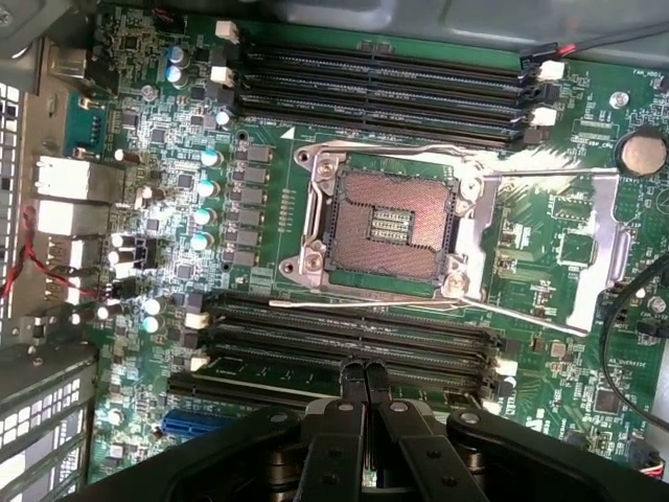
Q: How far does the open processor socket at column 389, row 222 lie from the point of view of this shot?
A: around 202 mm
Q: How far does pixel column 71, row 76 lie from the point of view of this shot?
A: around 183 mm
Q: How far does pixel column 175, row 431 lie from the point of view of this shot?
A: around 208 mm
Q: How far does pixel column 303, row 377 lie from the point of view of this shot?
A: around 196 mm
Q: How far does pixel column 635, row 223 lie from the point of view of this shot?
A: around 197 mm
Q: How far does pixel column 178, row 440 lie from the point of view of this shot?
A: around 217 mm
